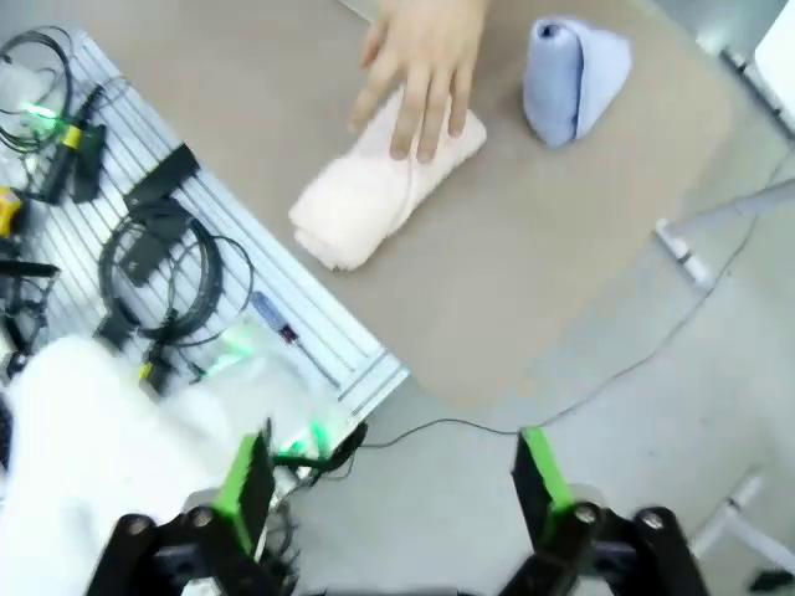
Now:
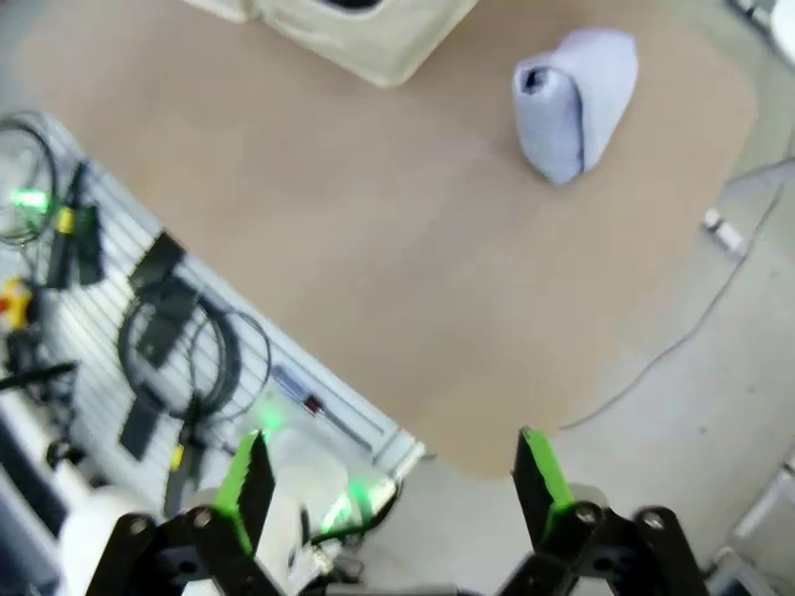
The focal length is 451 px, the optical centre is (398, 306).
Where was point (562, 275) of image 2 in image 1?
[545, 224]
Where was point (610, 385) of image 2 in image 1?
[565, 395]
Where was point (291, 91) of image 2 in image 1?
[325, 35]
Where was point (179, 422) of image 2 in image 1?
[148, 342]
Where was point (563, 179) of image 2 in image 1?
[556, 141]
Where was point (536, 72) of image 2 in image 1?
[551, 27]
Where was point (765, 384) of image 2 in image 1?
[717, 416]
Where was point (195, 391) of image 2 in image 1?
[170, 312]
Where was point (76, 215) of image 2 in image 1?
[83, 132]
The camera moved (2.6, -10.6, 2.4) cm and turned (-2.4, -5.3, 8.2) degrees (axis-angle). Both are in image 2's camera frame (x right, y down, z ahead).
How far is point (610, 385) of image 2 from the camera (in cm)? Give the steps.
Same point in image 1: (565, 395)
Lens distortion: too large to triangulate
Estimated depth ≈ 131.9 cm
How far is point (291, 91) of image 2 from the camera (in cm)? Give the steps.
Same point in image 1: (325, 35)
Lens distortion: too large to triangulate
Estimated depth ≈ 47.8 cm
